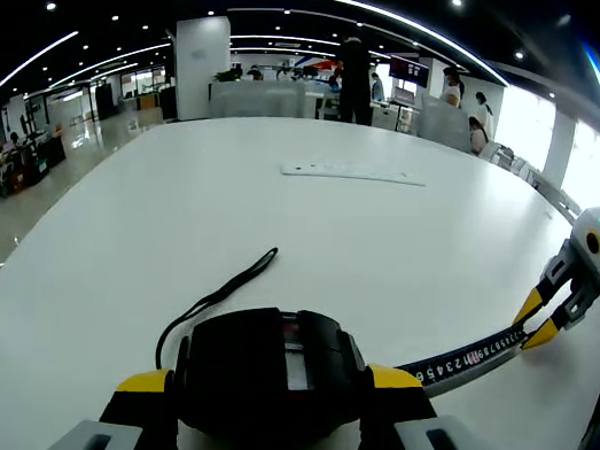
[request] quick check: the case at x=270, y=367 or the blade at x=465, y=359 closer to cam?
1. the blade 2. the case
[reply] 2.
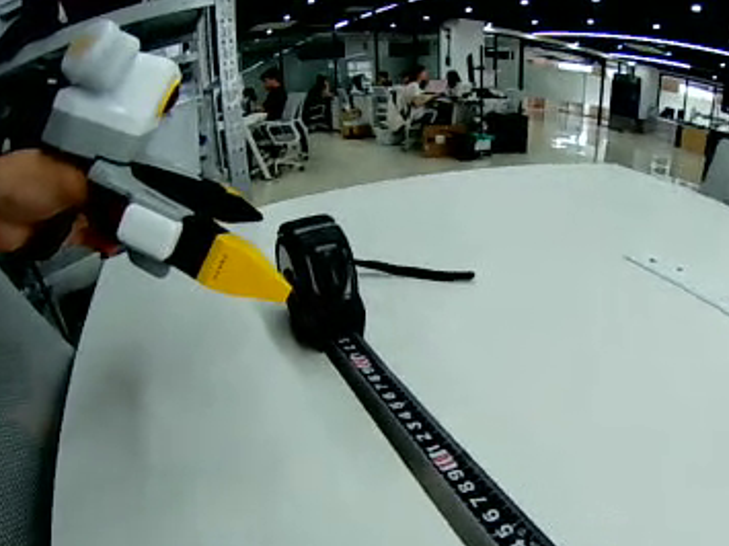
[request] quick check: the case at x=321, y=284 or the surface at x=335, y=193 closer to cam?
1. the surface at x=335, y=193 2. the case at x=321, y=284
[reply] 2.
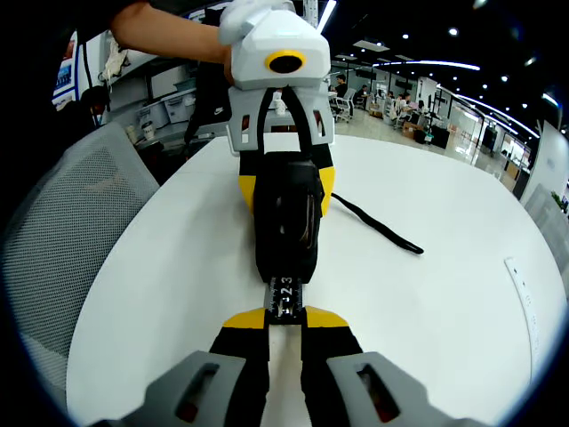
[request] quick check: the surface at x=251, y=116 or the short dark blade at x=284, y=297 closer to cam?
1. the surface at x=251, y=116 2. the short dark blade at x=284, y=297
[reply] 2.
